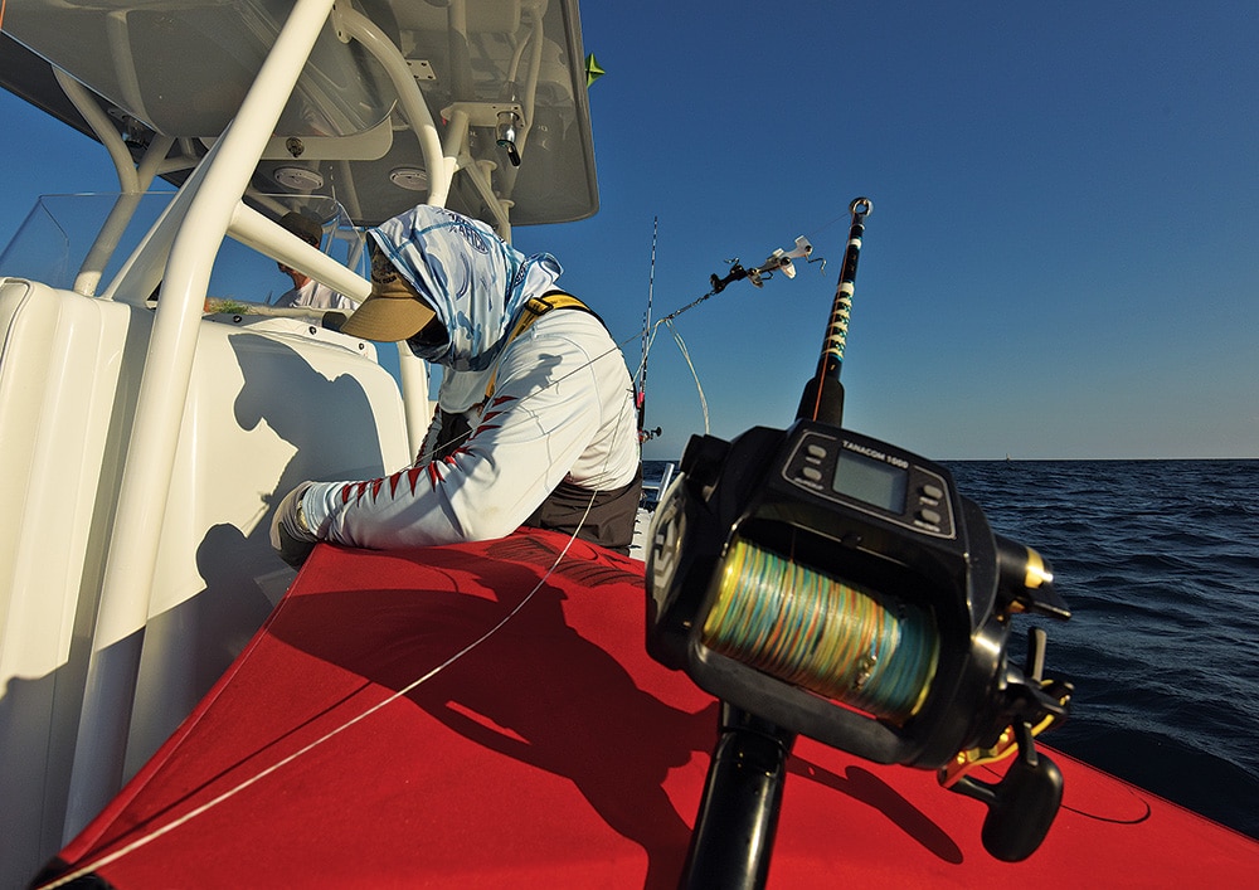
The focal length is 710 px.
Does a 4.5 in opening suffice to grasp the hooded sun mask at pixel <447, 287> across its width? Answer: No
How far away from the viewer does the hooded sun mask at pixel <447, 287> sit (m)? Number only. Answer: 1.289
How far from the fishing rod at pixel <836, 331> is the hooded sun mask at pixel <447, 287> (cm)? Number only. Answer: 70.6
